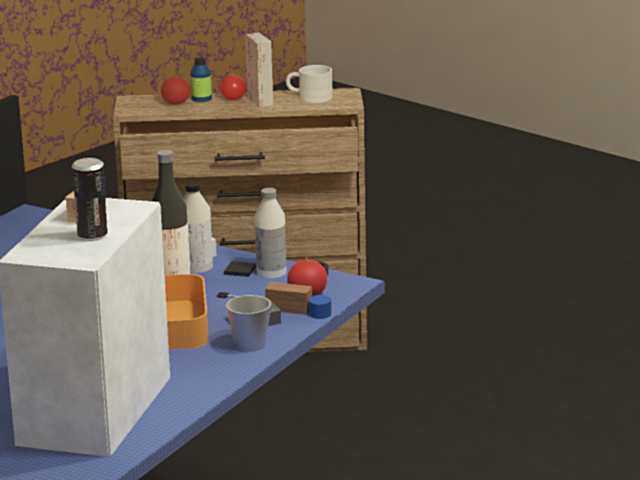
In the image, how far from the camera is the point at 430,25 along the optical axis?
7046 mm

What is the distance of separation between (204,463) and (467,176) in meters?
2.078

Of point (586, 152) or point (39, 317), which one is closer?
point (39, 317)

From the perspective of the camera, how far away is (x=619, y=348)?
17.211 feet

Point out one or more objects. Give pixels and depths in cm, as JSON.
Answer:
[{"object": "bottle", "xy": [198, 229], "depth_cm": 400.4}, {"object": "block", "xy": [289, 297], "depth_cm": 383.1}]

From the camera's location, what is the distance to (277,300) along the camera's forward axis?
3842 mm

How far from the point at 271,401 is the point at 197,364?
1.378 metres

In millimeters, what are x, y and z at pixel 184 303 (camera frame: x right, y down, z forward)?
(-273, 128, 3891)

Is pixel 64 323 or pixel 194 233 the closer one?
pixel 64 323

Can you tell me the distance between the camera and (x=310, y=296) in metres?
3.844

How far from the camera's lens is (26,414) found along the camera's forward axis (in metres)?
3.330

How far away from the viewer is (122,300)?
3.313 meters

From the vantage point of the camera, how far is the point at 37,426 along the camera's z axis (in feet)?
10.937

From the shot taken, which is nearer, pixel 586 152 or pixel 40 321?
pixel 40 321

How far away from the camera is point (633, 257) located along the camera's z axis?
5.819 meters

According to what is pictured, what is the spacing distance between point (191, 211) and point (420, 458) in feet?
3.476

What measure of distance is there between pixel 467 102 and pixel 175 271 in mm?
3289

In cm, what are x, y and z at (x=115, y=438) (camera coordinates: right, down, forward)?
(-35.3, 34.3, 333.6)
